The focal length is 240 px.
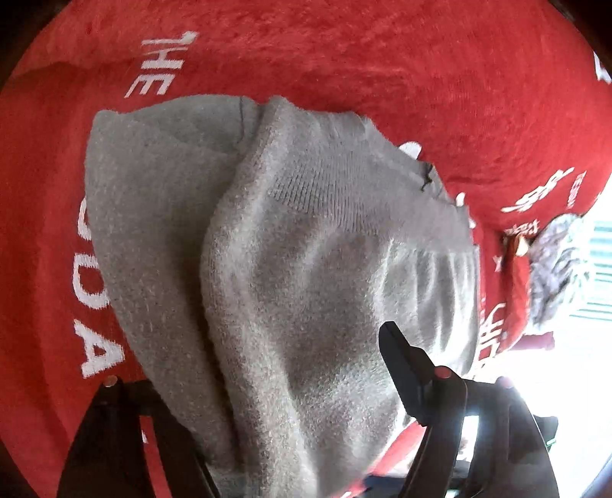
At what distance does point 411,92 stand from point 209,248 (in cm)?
16.3

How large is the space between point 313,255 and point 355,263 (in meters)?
0.030

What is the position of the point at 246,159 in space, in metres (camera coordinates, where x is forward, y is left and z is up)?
(0.119, 0.033, 0.055)

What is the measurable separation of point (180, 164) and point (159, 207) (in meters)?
0.026

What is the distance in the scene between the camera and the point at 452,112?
5.20 inches

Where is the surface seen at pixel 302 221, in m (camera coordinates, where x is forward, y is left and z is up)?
(0.138, 0.003, 0.022)

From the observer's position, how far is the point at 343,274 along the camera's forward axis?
144 millimetres

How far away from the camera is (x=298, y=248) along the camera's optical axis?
133 mm

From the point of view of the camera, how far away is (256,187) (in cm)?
12.0

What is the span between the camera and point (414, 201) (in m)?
0.210

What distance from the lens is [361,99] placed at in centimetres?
14.3

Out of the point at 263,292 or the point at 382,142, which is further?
the point at 382,142

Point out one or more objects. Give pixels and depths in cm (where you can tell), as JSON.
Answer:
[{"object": "red blanket", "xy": [383, 58]}, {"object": "grey fleecy garment", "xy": [306, 276], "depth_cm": 13.4}]

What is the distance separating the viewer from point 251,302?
0.114 metres

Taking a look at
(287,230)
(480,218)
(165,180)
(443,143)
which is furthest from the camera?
(480,218)

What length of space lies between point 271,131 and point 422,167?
18.4cm

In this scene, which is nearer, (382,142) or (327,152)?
(327,152)

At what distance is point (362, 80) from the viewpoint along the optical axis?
11.7 cm
